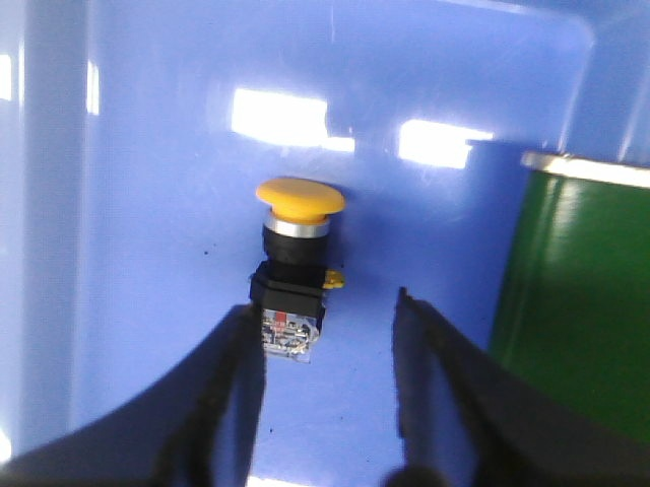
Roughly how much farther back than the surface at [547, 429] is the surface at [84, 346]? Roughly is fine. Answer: approx. 7 inches
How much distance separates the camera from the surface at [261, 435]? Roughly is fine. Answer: approx. 10 inches
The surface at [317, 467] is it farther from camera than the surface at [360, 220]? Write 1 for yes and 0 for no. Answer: 1
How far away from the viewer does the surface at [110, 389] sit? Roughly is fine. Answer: approx. 10 inches
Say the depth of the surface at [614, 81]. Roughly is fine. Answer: approx. 7 inches
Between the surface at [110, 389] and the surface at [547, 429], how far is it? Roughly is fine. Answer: approx. 10 inches
